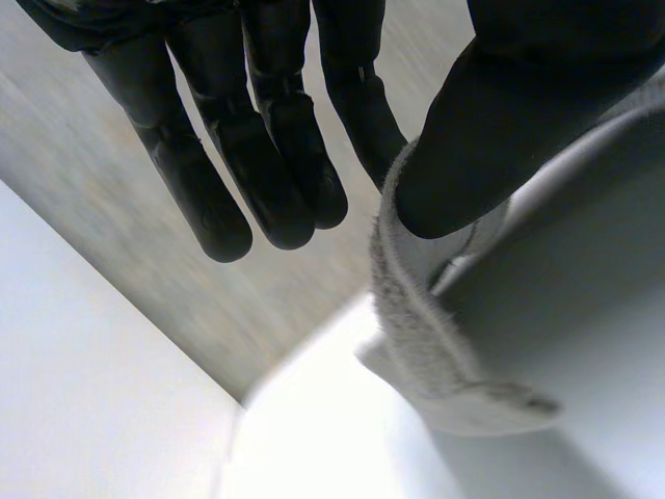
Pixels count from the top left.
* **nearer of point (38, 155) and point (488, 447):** point (488, 447)
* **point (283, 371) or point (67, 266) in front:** point (67, 266)
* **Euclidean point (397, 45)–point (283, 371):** 536 mm
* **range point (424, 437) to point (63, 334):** 414 mm
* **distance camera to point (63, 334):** 467 mm
